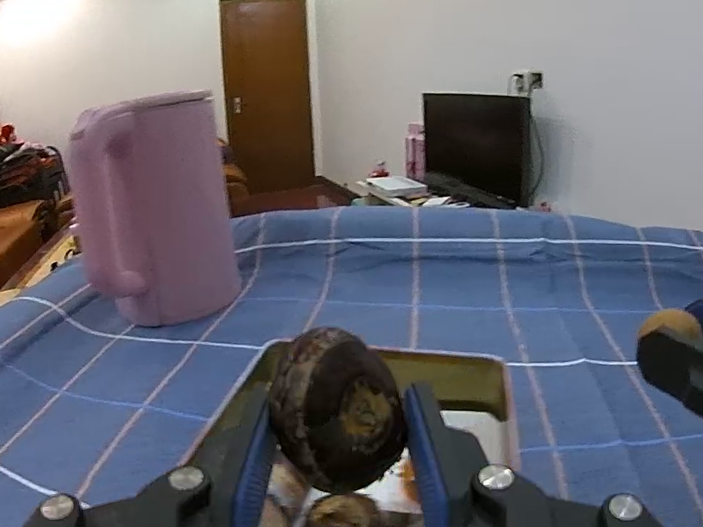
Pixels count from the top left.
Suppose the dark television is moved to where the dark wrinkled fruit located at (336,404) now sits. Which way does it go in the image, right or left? left
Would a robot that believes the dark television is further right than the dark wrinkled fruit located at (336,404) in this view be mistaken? no
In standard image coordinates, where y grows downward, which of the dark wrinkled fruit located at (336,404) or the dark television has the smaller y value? the dark television
